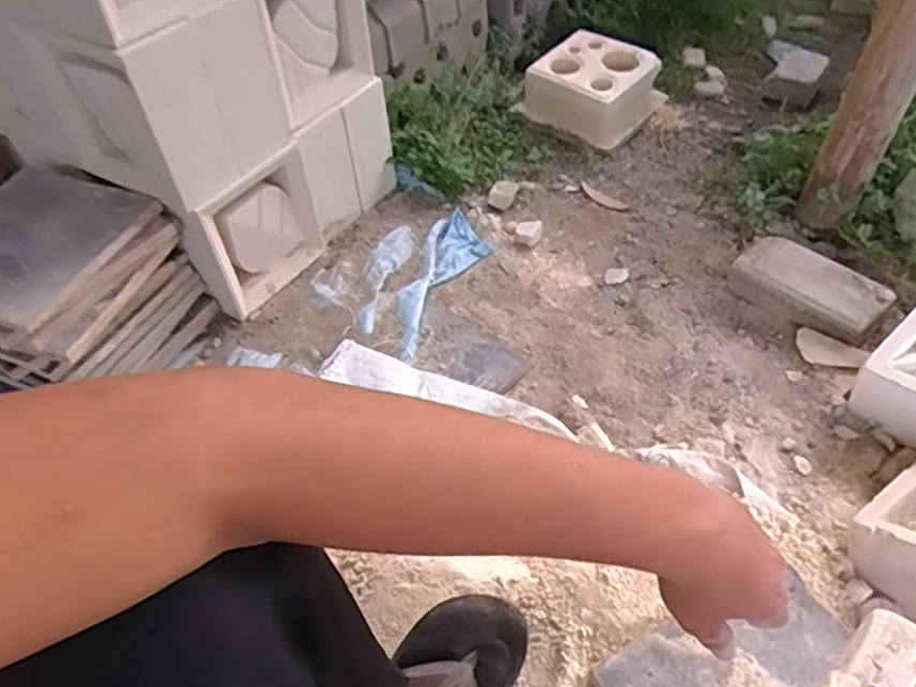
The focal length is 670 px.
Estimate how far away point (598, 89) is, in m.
1.385
